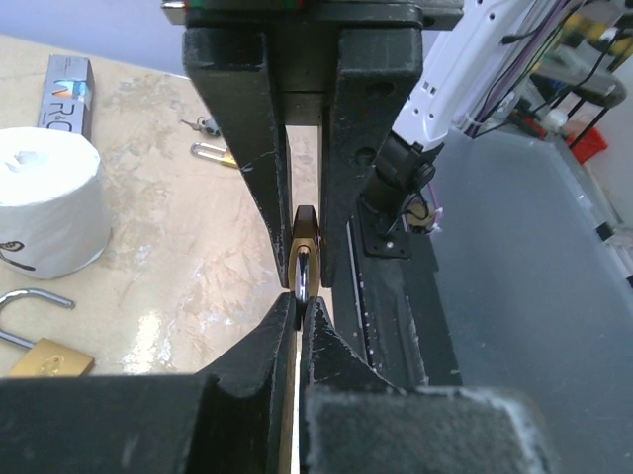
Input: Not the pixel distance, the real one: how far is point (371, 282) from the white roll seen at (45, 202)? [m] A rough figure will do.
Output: 0.36 m
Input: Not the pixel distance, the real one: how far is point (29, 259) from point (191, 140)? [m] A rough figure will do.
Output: 0.28 m
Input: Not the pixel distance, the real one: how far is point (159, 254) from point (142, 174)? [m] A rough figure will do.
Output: 0.13 m
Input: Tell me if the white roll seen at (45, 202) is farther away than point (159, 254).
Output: nope
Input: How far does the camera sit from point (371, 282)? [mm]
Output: 505 mm
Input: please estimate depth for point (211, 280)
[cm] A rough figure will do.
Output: 44 cm
